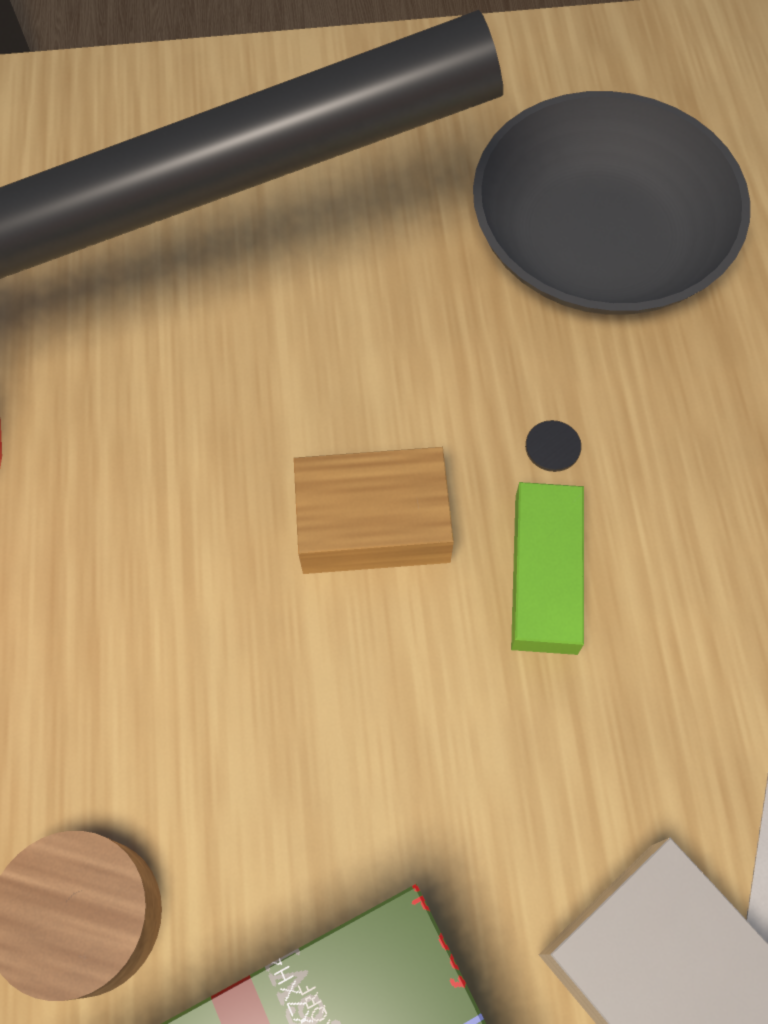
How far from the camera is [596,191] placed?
0.390 metres

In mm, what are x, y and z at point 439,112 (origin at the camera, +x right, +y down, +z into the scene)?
(14, -104, 268)

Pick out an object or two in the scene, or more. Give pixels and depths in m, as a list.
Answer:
- block [548,569]: 0.321 m
- cylinder [76,916]: 0.273 m

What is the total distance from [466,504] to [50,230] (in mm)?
154

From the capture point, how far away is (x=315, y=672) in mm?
321

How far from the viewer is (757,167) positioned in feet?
1.310

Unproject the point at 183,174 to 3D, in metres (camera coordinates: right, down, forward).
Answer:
(-0.052, -0.087, 0.266)

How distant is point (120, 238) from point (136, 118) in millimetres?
59

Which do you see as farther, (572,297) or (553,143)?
(553,143)

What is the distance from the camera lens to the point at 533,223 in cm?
38.4

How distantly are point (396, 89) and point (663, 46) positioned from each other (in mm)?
216

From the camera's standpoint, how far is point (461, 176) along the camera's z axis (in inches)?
15.69

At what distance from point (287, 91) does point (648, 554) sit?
180 mm

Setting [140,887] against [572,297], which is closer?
[140,887]

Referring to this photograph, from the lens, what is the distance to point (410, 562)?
331 mm

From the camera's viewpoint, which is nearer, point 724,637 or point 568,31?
point 724,637

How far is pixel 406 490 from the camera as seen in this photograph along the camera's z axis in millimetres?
324

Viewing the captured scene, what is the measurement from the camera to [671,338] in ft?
1.210
